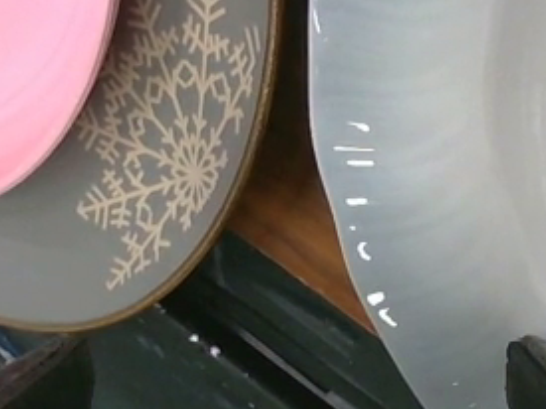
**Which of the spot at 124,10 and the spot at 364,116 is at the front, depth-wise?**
The spot at 364,116

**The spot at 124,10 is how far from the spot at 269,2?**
5.2 centimeters

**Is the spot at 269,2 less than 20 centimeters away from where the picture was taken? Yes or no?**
Yes

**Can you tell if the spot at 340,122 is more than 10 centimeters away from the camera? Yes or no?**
Yes

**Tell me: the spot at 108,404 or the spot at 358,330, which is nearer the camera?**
The spot at 358,330

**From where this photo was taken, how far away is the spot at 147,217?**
21.2 centimeters

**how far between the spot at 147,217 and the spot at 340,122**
8.2 centimeters

